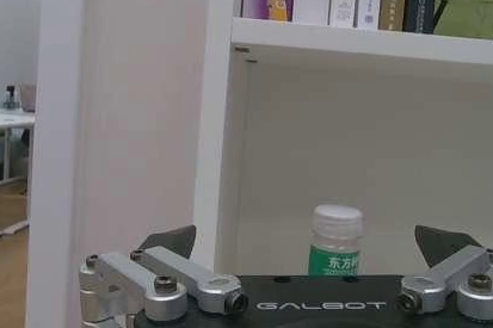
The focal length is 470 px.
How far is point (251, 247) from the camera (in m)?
0.590
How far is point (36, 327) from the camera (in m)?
0.596
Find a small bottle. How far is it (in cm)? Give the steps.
Location: (337, 224)
Opposite edges: (312, 239), (358, 243)
Size in the image = sqrt((358 - 312)^2 + (243 - 239)^2) = 46 px
Physical size ≈ 3.6 cm
Distance from the camera = focal length * physical size / size in the image = 470 * 3.6 / 46 = 36.8 cm
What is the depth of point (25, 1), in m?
4.992
